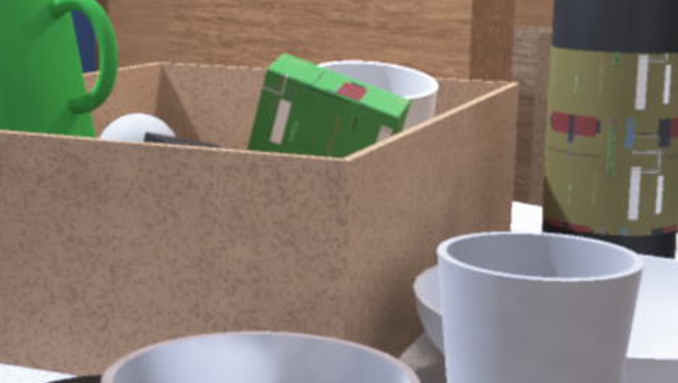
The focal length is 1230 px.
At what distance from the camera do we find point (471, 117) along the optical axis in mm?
772

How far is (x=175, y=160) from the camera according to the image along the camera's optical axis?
1.876ft

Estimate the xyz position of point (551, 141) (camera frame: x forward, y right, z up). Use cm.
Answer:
(80.3, 13.8, 3.3)

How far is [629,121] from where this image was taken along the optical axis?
767 mm

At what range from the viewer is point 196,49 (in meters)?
2.658

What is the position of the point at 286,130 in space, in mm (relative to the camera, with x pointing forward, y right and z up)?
(720, -31, 36)

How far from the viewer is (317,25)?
2.387 meters

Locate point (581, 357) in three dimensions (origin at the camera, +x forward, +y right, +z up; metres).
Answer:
(0.431, 0.084, -0.058)

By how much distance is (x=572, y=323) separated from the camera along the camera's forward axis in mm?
426

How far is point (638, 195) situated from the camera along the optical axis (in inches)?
30.57

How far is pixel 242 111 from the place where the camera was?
3.242ft

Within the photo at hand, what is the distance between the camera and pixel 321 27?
7.805 ft
